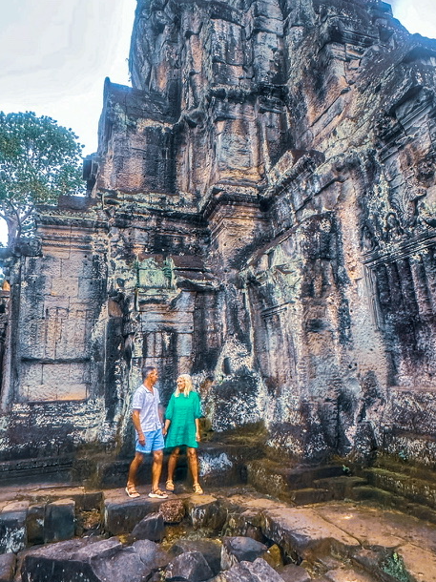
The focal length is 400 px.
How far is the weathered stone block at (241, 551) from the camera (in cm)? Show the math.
Opposite edges: (220, 552), (266, 552)
Actual span ≈ 35.2 cm
Span in pixels = 266 − 220 = 46 px
Depth = focal length × actual span / span in pixels = 400 × 35.2 / 46 = 306.1 cm
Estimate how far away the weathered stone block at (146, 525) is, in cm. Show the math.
Opposite edges: (130, 533), (164, 533)
Actual span ≈ 32.4 cm
Span in pixels = 164 − 130 = 34 px
Depth = focal length × actual span / span in pixels = 400 × 32.4 / 34 = 381.2 cm
